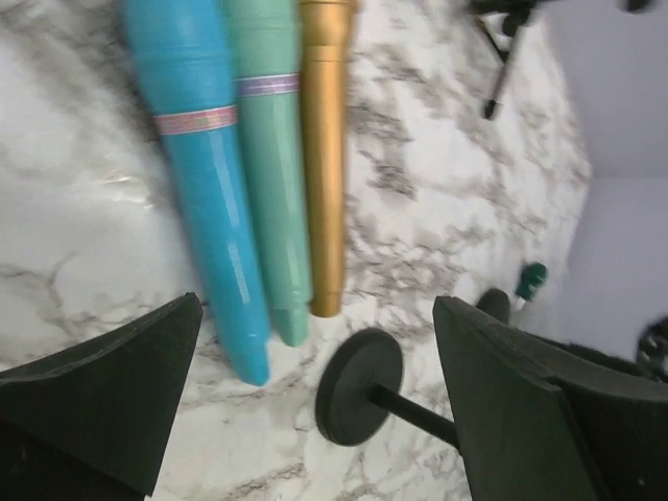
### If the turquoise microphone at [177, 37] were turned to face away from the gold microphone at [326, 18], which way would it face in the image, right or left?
left

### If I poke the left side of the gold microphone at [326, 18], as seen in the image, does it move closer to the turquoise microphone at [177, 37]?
no

